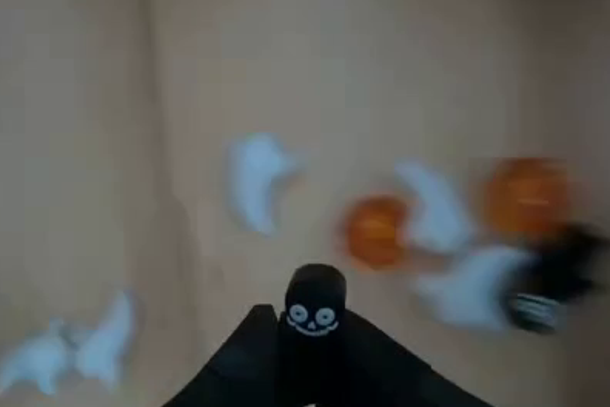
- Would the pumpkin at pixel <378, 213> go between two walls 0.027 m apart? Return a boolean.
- true
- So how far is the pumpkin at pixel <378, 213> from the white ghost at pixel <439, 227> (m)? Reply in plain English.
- The vector from the pumpkin at pixel <378, 213> to the white ghost at pixel <439, 227> has a length of 0.019 m.
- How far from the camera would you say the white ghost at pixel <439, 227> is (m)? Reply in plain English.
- The distance from the camera to the white ghost at pixel <439, 227> is 0.154 m.
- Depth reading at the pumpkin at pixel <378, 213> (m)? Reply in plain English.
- From where the picture was taken, the pumpkin at pixel <378, 213> is about 0.156 m away.
